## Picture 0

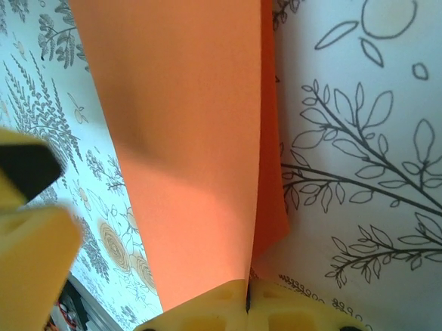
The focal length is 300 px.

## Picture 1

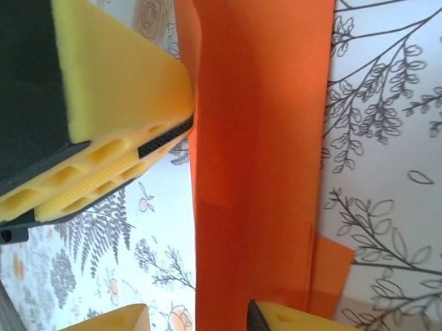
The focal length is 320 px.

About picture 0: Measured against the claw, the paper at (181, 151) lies left.
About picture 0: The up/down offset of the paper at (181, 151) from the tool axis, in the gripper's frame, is 3.7 cm up.
